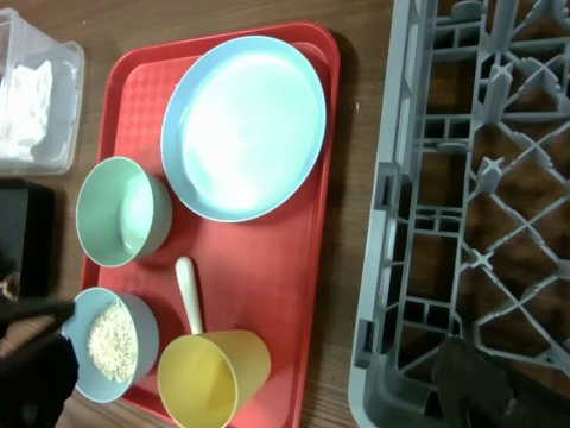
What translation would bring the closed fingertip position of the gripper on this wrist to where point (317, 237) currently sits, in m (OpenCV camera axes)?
(0.036, -0.015, 0.244)

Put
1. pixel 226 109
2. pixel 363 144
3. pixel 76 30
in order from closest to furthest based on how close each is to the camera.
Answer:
pixel 363 144 < pixel 226 109 < pixel 76 30

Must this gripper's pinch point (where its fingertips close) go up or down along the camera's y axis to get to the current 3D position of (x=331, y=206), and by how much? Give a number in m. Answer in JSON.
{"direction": "up", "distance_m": 0.041}

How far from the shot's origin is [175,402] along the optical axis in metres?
0.311

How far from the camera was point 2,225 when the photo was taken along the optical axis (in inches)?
21.73

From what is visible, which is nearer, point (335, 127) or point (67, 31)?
point (335, 127)

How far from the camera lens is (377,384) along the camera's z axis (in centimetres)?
25.1

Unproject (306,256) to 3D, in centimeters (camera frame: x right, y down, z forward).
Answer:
(1.9, 3.8, 35.3)

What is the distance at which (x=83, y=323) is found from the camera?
16.92 inches

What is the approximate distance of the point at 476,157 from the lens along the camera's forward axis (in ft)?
0.991

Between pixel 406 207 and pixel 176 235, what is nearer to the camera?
pixel 406 207

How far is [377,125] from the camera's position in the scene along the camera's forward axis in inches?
13.38

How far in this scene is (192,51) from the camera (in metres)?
0.421

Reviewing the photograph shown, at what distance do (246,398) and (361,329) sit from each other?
13.2 cm

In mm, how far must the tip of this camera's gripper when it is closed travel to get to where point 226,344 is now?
226

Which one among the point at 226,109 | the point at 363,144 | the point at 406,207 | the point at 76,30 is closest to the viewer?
the point at 406,207

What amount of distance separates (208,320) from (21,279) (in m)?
0.274

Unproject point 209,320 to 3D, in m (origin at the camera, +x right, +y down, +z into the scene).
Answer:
(-0.078, 0.109, 0.390)

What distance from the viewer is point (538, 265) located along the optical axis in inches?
11.13

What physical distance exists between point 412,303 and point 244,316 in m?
0.156

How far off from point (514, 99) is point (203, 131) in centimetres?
27.8

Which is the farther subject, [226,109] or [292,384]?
[226,109]

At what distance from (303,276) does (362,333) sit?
12.5 centimetres

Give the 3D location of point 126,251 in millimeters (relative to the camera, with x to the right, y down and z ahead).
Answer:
(-186, 44, 438)

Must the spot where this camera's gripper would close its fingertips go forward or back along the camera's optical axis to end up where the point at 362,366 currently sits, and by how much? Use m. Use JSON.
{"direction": "forward", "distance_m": 0.136}

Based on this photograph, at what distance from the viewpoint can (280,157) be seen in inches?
14.54
